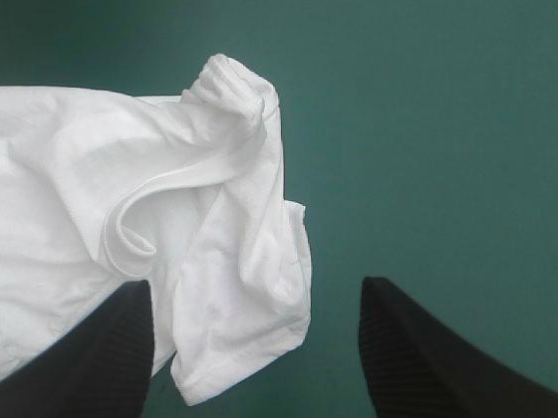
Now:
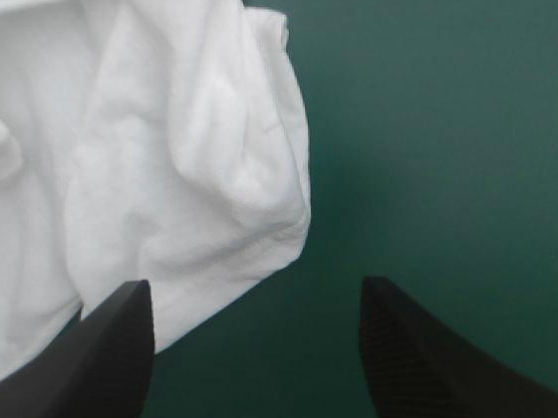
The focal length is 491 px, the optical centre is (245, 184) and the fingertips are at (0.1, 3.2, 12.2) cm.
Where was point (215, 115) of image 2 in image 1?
[265, 253]
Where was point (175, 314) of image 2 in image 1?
[225, 374]
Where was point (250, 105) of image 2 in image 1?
[284, 250]
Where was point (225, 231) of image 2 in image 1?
[264, 318]
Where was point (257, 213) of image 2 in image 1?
[285, 307]
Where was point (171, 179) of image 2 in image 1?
[233, 288]
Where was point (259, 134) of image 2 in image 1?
[287, 265]
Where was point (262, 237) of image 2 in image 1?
[283, 326]
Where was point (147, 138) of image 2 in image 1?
[223, 263]
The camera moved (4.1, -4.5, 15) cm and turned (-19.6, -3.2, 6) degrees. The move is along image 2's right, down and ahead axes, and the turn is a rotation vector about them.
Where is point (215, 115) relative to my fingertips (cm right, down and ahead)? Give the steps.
In image 1: (265, 253)
Lens distortion: small
Corrected for the turn = (265, 253) rotated by (19.6, 3.2, -6) degrees = (291, 79)
Shift in x = 291 - 215 = 76 px
Pixels from centre = 291 - 245 = 46 px
Depth = (focal length * move right - pixels from centre * move ahead) / shift = (491 * 4.1 - 46 * 15) / 76 = (2013.1 - 690) / 76 = 1323.1 / 76 = 17.4 cm
Right of the camera = (x - centre x) * depth / focal length = (215 - 245) * 17.4 / 491 = -1.1 cm
Down from the camera = (y - centre y) * depth / focal length = (115 - 184) * 17.4 / 491 = -2.4 cm
Offset = (right, down, depth) - fingertips = (-1.1, -2.4, 17.4) - (0.1, 3.2, 12.2) = (-1.2, -5.6, 5.2) cm
Between the fingers? no
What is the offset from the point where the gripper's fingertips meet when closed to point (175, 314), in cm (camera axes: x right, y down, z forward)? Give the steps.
In image 1: (225, 374)
Lens distortion: small
Corrected for the turn = (225, 374) rotated by (19.6, 3.2, -6) degrees = (263, 197)
Shift in y = 197 - 314 = -117 px
Pixels from centre = 197 - 184 = 13 px
Depth = (focal length * move down - pixels from centre * move ahead) / shift = (491 * (-4.5) - 13 * 15) / (-117) = (-2209.5 - 195) / (-117) = -2404.5 / (-117) = 20.6 cm
Right of the camera = (x - centre x) * depth / focal length = (175 - 245) * 20.6 / 491 = -2.9 cm
Down from the camera = (y - centre y) * depth / focal length = (314 - 184) * 20.6 / 491 = 5.5 cm
Offset = (right, down, depth) - fingertips = (-2.9, 5.5, 20.6) - (0.1, 3.2, 12.2) = (-3.0, 2.3, 8.4) cm
Between the fingers? no
